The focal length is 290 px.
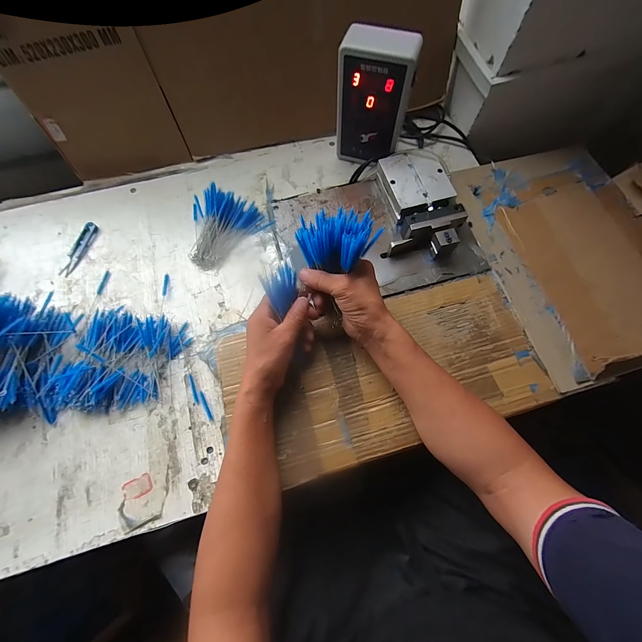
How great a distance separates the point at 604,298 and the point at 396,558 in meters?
0.50

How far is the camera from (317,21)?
0.47 m

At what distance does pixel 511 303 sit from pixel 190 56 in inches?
25.71

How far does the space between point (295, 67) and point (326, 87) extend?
0.206 feet

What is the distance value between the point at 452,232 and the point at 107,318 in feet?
1.75

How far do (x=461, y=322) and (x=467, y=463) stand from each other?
0.657ft

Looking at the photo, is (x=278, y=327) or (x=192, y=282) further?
(x=192, y=282)

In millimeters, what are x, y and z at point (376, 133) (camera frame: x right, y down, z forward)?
(95, -321, 501)

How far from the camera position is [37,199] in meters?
0.55

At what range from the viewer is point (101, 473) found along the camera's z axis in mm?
386

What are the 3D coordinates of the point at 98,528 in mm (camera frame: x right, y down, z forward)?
(-277, 259, 365)

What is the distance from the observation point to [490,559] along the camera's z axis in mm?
399

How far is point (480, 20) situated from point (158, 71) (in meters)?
0.53

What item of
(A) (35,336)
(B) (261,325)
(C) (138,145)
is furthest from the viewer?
(C) (138,145)

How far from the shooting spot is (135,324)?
433 millimetres

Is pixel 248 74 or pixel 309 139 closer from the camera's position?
pixel 248 74

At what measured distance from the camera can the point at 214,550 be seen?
30.2cm

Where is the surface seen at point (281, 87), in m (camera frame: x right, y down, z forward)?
(-0.072, -0.428, 0.535)

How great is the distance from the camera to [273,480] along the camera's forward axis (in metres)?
0.35

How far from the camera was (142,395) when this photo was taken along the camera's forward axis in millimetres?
410

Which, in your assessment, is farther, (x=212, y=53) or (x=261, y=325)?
(x=212, y=53)

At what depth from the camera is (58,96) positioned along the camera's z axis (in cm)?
48.4

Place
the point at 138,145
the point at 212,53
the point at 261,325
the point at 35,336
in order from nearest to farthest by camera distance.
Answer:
the point at 261,325 < the point at 35,336 < the point at 212,53 < the point at 138,145
